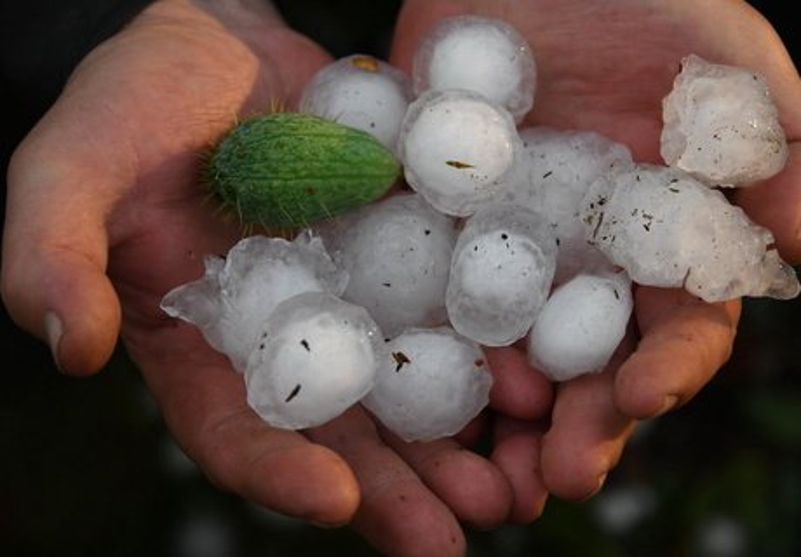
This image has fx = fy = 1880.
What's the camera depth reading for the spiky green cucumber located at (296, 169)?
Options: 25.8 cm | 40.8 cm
40.8 cm
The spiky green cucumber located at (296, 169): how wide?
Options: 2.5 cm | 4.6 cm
2.5 cm
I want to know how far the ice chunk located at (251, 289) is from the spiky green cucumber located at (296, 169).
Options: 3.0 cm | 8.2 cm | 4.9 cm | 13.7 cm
3.0 cm
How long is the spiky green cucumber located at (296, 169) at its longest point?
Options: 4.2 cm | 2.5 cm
4.2 cm
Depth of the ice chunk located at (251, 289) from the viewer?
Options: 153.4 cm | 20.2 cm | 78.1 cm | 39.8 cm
39.8 cm
